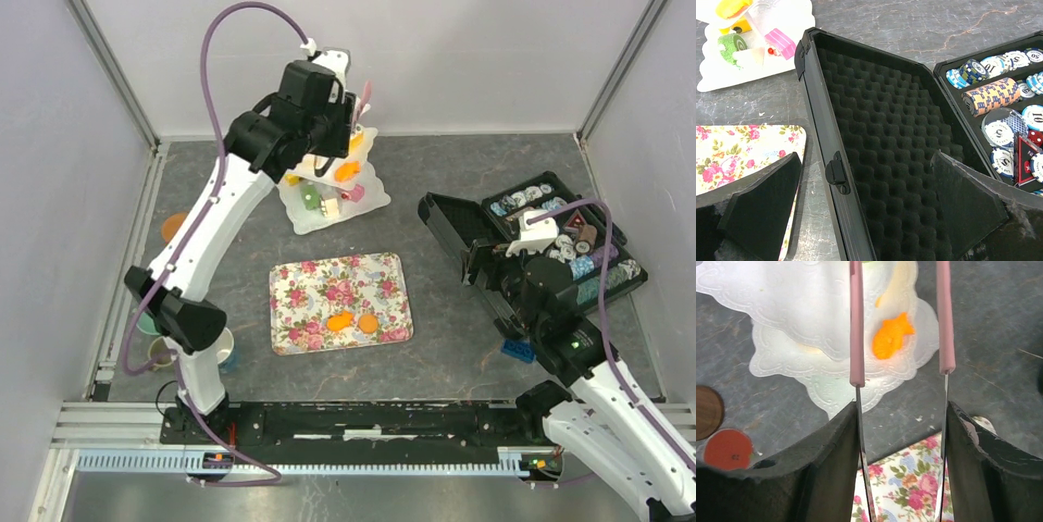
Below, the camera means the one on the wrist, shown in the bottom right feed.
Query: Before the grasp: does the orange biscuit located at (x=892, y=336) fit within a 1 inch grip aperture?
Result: No.
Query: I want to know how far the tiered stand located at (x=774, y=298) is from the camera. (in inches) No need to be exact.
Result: Approx. 9 inches.
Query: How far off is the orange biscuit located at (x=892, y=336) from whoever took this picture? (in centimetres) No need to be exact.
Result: Approx. 34 centimetres.
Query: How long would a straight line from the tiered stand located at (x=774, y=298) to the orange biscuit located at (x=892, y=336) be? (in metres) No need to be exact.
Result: Approx. 0.15 metres.
